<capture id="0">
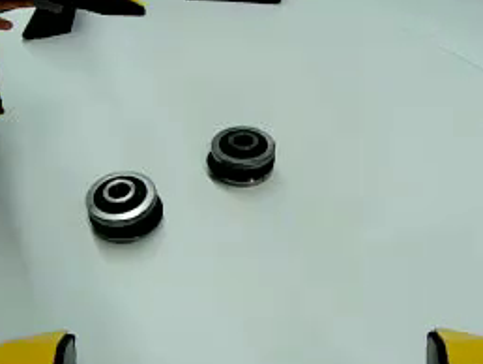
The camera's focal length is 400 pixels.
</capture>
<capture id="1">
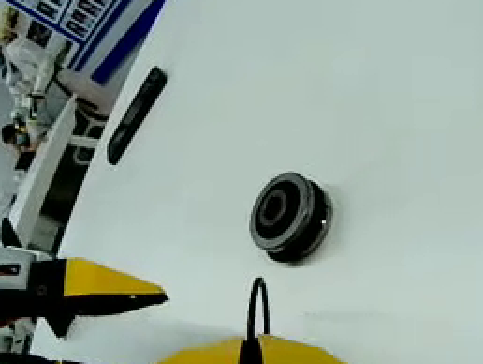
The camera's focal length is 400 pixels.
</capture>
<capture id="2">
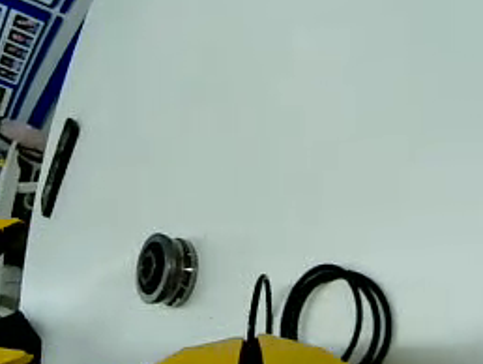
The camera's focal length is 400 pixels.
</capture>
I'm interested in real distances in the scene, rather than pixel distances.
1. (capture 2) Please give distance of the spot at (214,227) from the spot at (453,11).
6.3 in
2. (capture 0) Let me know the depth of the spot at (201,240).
8.5 in
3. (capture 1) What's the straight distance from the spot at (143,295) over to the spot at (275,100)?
6.8 in
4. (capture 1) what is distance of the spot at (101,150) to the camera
27.4 in
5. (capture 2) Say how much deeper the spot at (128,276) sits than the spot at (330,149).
4.8 in
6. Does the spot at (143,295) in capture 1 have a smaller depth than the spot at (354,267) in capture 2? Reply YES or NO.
NO
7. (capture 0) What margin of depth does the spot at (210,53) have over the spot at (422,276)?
8.3 in
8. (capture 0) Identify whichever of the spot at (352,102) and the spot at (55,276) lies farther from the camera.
the spot at (352,102)
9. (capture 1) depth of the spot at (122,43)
122.7 in
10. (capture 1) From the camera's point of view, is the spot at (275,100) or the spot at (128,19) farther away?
the spot at (128,19)
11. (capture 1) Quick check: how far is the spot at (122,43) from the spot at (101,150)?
108.8 in
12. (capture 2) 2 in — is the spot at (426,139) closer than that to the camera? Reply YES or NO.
NO
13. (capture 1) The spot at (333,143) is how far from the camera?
8.3 in
